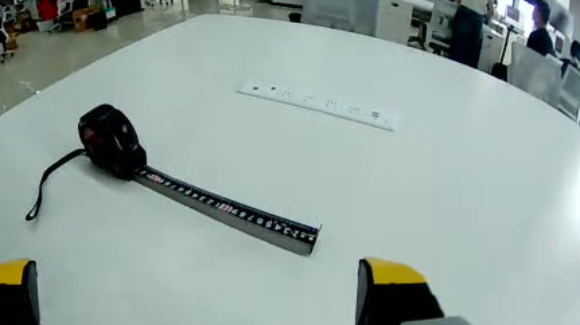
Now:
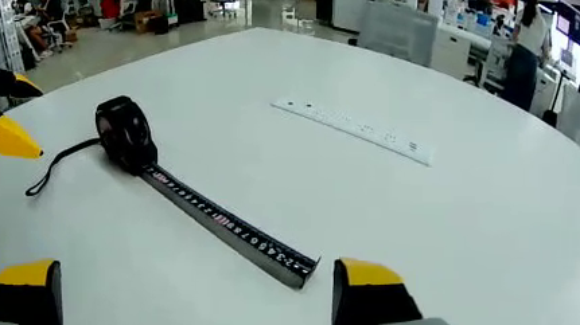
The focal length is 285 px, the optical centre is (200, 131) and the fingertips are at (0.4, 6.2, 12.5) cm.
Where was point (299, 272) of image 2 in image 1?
[306, 240]
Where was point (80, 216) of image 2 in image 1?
[80, 230]
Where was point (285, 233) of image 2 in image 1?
[281, 206]
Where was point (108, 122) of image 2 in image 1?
[92, 132]
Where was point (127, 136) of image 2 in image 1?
[117, 143]
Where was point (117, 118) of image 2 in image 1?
[105, 128]
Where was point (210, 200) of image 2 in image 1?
[210, 192]
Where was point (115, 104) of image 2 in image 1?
[99, 113]
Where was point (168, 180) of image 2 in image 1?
[164, 180]
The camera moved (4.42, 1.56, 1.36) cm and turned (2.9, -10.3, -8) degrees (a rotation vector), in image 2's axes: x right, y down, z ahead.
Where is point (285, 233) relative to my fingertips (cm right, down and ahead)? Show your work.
In image 1: (281, 206)
Lens distortion: small
With the camera's turn undone = (281, 206) rotated by (-2.9, 10.3, 8) degrees = (328, 243)
Disparity in x = 328 - 285 = 43 px
Pixels from centre = 328 - 200 = 128 px
Depth = (focal length * move right - pixels from centre * move ahead) / disparity = (285 * 4.42 - 128 * 1.36) / 43 = (1259.7 - 174.08) / 43 = 1085.62 / 43 = 25.2 cm
Right of the camera ~ 8.2 cm
Down from the camera ~ 9.8 cm
From the fingertips = (right, down, depth) - fingertips = (8.2, 9.8, 25.2) - (0.4, 6.2, 12.5) = (7.8, 3.6, 12.7) cm
If I closed now, would that point be between the fingertips? no
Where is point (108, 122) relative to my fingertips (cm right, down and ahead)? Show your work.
In image 1: (92, 132)
Lens distortion: small
With the camera's turn undone = (92, 132) rotated by (-2.9, 10.3, 8) degrees = (147, 135)
Disparity in x = 147 - 108 = 39 px
Pixels from centre = 147 - 200 = -53 px
Depth = (focal length * move right - pixels from centre * move ahead) / disparity = (285 * 4.42 - (-53) * 1.36) / 39 = (1259.7 - (-72.08)) / 39 = 1331.78 / 39 = 34.1 cm
Right of the camera ~ -11.5 cm
Down from the camera ~ -1.1 cm
From the fingertips = (right, down, depth) - fingertips = (-11.5, -1.1, 34.1) - (0.4, 6.2, 12.5) = (-11.9, -7.3, 21.6) cm
If I closed now, would that point be between the fingertips? no
